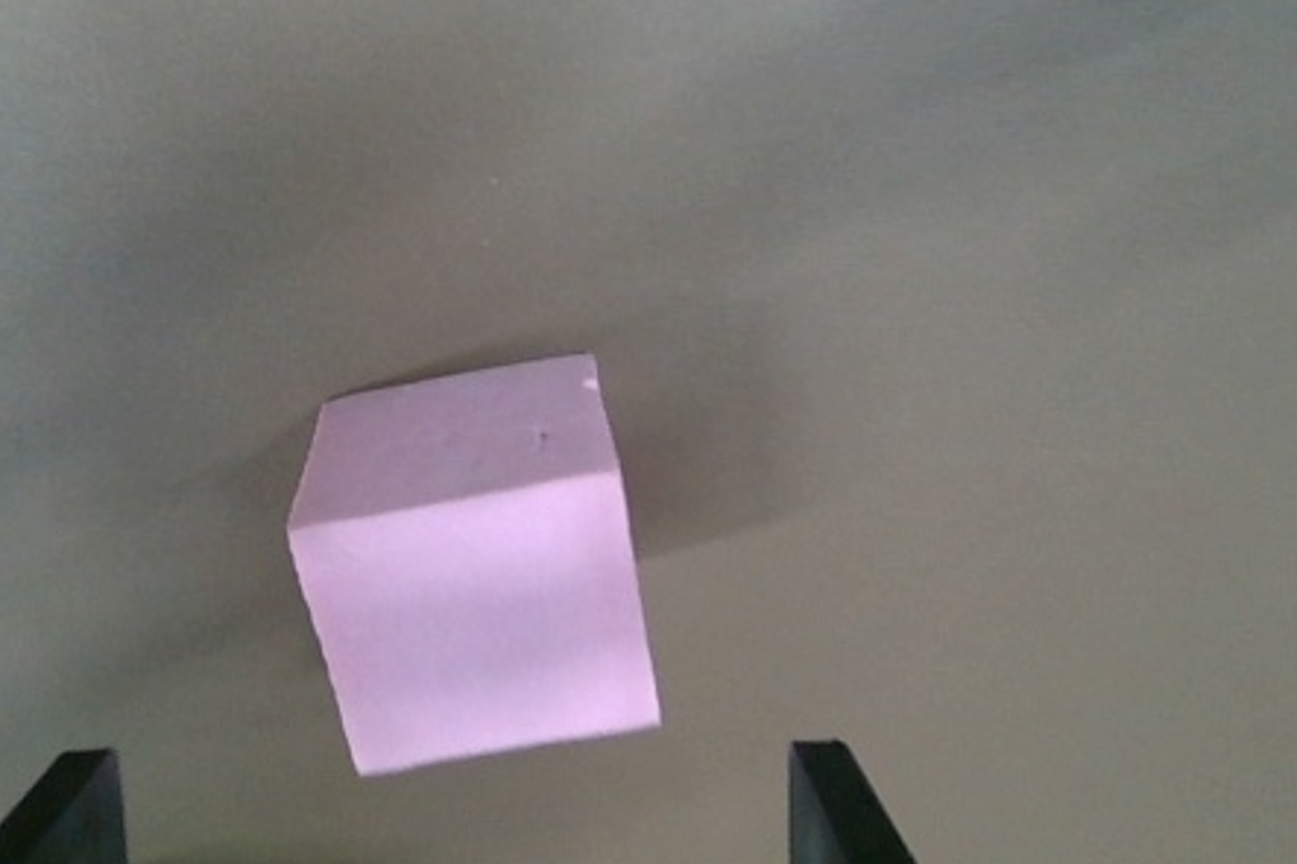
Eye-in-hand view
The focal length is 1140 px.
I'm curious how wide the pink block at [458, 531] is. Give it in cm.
5.8 centimeters

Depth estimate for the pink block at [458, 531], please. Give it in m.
0.198 meters

